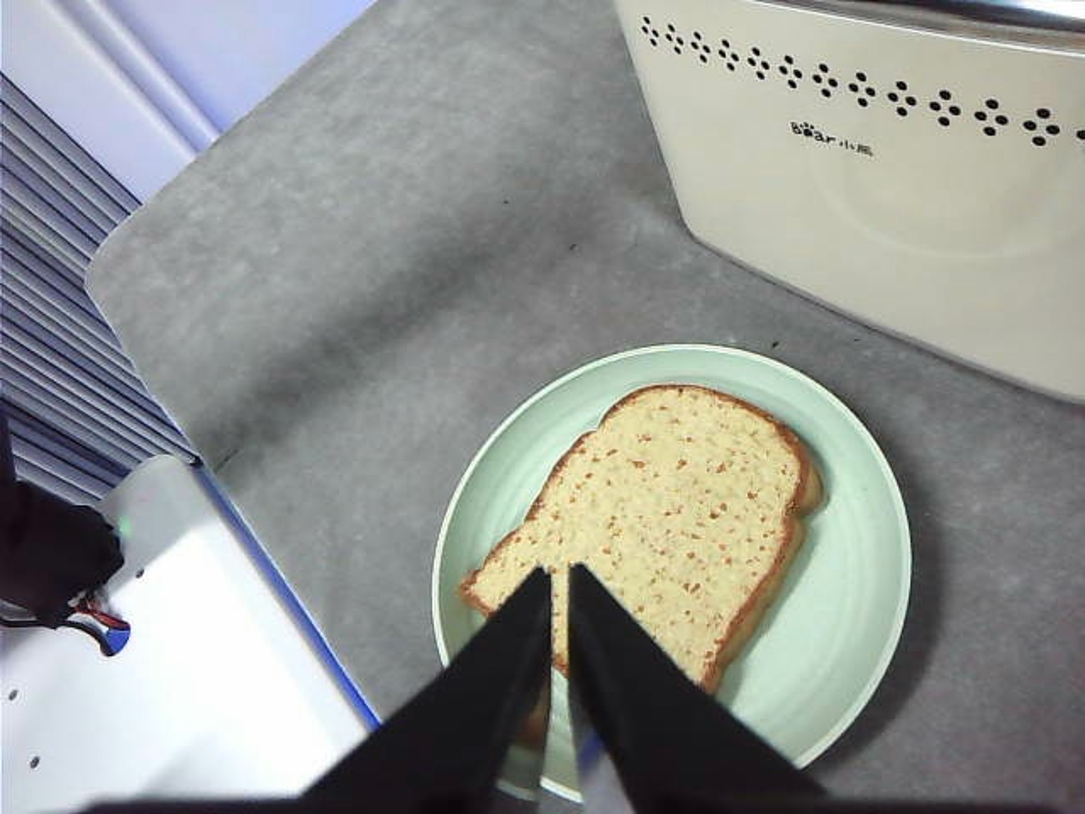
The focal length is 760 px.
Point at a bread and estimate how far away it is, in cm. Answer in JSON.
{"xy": [684, 499], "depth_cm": 32.2}
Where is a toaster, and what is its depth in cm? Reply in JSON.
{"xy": [879, 156], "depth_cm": 25.6}
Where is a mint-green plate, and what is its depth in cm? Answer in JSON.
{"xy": [811, 665], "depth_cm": 29.1}
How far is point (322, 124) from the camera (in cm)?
63.8
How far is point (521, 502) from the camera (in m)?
0.362
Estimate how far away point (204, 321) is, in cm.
55.5
